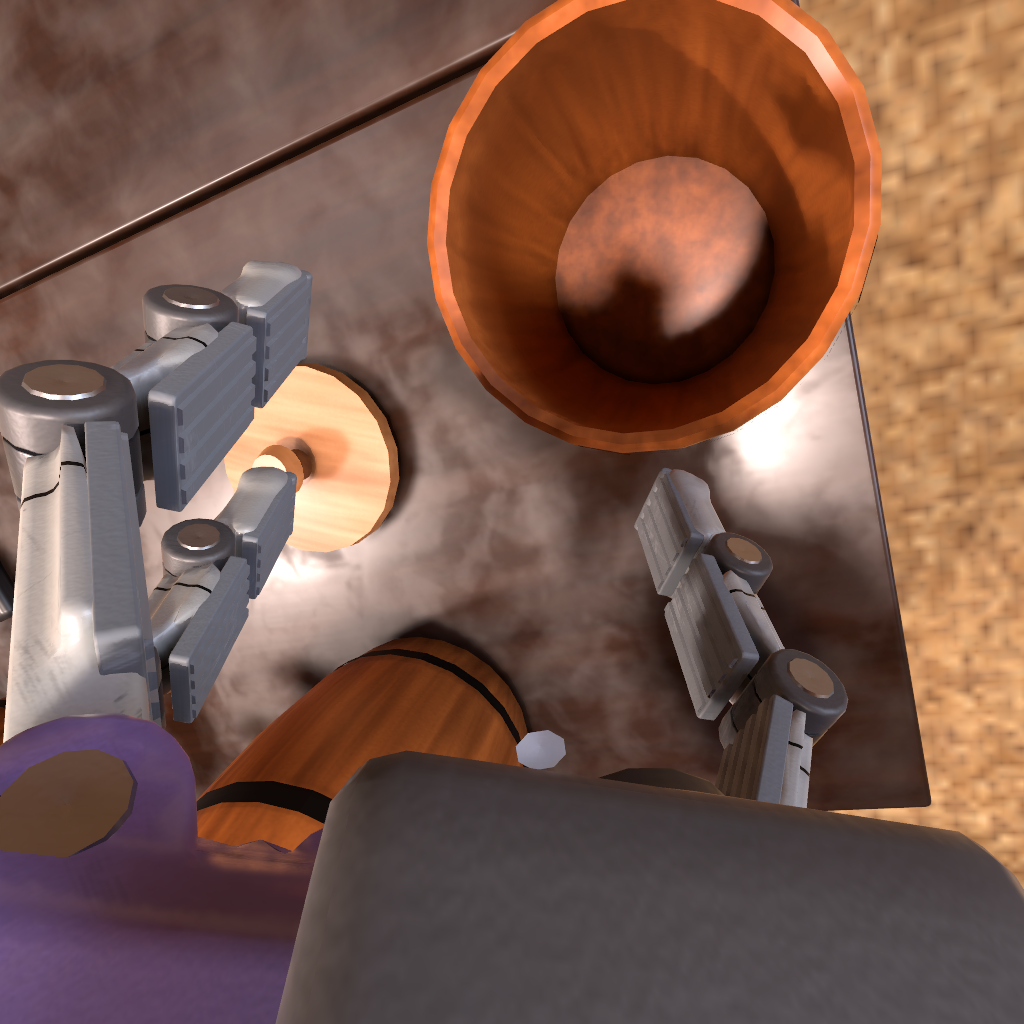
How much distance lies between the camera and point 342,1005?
0.059 ft

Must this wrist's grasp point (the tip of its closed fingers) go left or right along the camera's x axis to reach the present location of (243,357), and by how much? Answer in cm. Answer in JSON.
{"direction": "left", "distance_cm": 3.7}

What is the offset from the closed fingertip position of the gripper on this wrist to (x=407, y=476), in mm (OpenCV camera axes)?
(-58, -16, 238)

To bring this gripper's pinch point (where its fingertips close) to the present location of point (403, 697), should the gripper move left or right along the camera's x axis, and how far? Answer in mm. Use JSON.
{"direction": "left", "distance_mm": 52}

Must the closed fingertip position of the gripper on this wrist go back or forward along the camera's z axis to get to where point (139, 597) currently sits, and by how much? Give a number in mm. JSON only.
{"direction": "back", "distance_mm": 96}

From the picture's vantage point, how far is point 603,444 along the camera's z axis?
0.607 feet

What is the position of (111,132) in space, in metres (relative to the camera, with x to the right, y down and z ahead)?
(-0.246, -0.233, 0.379)

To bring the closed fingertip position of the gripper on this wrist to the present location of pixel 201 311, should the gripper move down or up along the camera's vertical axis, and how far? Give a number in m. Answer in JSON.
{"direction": "up", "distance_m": 0.027}

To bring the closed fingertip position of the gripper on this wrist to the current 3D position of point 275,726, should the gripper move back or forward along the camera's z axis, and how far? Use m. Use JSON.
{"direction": "forward", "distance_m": 0.178}

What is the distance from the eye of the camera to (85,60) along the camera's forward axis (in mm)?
371

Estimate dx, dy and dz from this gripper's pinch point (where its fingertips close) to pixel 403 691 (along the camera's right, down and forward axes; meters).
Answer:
(-0.053, 0.107, 0.193)

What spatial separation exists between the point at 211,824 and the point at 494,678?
18.6cm

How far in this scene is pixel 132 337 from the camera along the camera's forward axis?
1.370 feet

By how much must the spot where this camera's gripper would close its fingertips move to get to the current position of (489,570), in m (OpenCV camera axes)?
(-0.007, 0.044, 0.241)

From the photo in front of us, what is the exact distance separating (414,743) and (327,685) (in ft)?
0.25

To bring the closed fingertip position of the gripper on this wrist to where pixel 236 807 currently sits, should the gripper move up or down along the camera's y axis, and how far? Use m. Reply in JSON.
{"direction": "down", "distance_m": 0.136}

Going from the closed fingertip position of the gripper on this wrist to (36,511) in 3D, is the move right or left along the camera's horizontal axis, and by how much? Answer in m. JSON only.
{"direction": "left", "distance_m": 0.044}

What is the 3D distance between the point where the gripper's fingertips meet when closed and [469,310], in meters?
0.08

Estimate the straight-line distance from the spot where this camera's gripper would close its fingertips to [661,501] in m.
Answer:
0.05
